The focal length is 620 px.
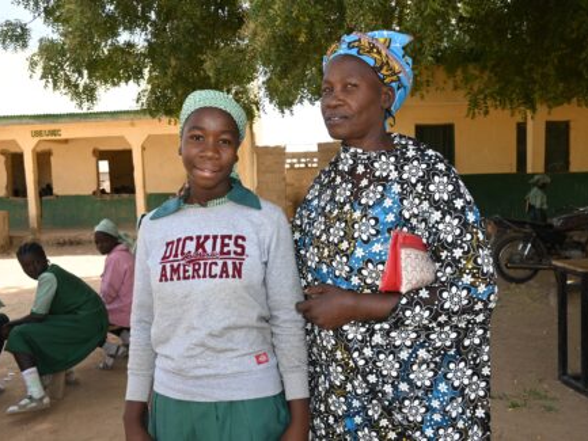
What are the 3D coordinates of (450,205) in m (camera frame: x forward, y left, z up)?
(1.53, -0.38, 0.04)

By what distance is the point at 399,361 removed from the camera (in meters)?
1.59

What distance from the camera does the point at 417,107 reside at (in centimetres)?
1332

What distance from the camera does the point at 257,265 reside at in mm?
1630

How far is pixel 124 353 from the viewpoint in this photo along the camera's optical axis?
5.55m

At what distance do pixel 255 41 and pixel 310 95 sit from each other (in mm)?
1028

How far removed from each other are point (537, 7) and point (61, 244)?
12172 millimetres

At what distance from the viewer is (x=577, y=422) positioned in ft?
12.8

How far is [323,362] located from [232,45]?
628 centimetres

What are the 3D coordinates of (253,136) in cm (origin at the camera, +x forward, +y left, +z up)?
(1475, 98, 202)

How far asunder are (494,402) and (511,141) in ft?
34.9

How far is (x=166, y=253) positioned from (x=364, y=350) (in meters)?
0.59

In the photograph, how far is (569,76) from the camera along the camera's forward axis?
8467 millimetres

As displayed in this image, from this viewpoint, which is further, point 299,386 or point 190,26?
point 190,26

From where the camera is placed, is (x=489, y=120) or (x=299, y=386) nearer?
(x=299, y=386)

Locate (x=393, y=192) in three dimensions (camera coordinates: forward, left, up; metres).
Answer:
(1.58, -0.25, 0.07)

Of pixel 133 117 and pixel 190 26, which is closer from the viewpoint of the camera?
pixel 190 26

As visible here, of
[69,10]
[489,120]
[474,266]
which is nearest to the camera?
[474,266]

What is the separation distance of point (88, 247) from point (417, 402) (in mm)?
14469

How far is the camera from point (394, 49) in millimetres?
1628

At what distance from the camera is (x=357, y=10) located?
200 inches

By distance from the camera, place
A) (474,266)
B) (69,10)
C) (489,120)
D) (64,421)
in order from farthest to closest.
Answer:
(489,120), (69,10), (64,421), (474,266)

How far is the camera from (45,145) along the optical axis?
57.4 feet
